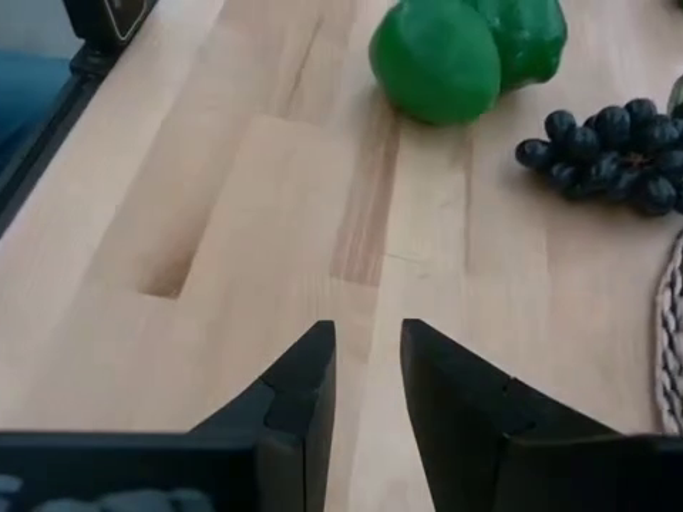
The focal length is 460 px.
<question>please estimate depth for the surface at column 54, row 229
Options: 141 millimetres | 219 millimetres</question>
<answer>219 millimetres</answer>
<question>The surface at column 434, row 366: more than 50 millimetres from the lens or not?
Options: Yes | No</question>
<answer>Yes</answer>
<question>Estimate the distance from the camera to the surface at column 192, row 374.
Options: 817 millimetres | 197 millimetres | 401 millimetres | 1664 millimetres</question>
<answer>197 millimetres</answer>
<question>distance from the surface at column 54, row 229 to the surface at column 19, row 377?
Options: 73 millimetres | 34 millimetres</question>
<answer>73 millimetres</answer>
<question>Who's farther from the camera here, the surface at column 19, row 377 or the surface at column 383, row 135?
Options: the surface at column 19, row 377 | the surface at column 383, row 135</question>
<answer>the surface at column 383, row 135</answer>
